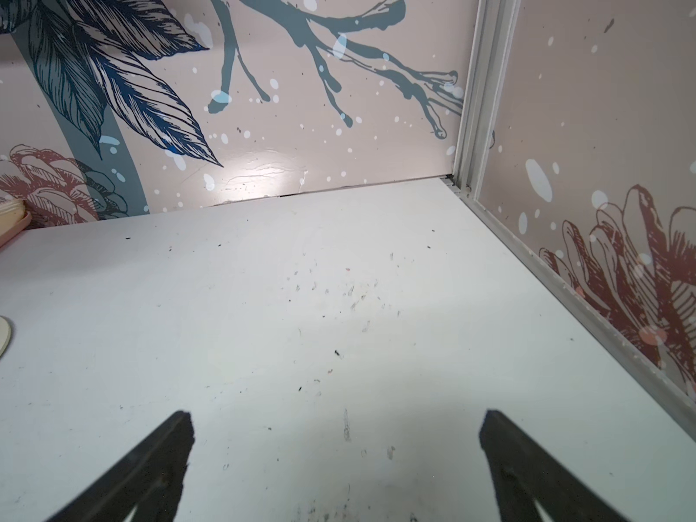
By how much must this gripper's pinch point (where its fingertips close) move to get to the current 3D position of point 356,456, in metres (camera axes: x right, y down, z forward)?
(0.009, 0.070, 0.098)

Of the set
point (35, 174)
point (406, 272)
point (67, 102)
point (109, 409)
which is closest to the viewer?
point (109, 409)

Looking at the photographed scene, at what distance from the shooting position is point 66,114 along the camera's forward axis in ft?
1.40

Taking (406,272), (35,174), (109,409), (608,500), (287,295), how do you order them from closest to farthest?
1. (608,500)
2. (109,409)
3. (287,295)
4. (406,272)
5. (35,174)

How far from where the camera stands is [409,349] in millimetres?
253

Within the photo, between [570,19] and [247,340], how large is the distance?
45.7 centimetres

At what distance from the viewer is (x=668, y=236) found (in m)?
0.27

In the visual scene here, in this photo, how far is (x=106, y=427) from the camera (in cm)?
21.2

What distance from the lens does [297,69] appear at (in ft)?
1.50

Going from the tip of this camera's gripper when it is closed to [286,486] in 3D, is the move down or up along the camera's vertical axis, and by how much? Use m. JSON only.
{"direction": "down", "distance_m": 0.081}

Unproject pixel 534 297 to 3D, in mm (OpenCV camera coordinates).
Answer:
(181, 33, 295)

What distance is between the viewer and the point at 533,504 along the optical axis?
7.7 centimetres

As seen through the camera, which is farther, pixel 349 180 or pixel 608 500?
pixel 349 180

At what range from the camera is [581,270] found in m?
0.36

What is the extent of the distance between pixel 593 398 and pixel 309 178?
470 mm

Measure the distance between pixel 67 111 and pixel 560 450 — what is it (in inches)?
27.33

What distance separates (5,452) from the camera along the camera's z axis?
0.20 metres

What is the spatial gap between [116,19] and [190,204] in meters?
0.25

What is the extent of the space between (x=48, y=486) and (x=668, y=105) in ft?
1.75

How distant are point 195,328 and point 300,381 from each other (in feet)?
0.41

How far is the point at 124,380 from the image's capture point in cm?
24.1

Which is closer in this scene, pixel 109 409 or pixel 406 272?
pixel 109 409

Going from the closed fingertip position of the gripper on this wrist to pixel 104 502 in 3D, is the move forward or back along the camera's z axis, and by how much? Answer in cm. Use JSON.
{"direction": "back", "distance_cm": 3.5}

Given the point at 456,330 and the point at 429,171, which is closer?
the point at 456,330

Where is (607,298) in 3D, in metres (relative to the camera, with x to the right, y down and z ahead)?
(0.277, 0.038, 0.329)

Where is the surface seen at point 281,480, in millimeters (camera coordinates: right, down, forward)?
(-43, 129, 184)

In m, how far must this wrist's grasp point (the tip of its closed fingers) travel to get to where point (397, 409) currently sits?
0.14
